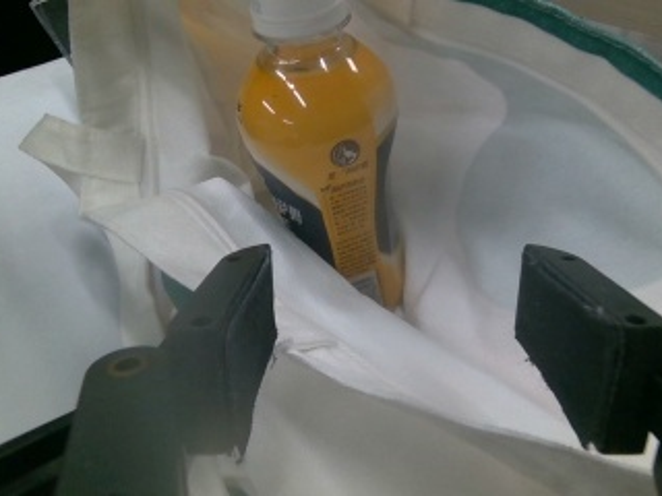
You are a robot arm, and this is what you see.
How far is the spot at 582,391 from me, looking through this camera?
7 cm.

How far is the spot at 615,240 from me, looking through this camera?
20 cm.

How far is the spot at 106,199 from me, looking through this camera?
22 cm.

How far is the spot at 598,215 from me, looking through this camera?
20 cm.

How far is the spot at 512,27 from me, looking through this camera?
15 cm.

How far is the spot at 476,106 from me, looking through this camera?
22 cm.

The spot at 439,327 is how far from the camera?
20 cm.

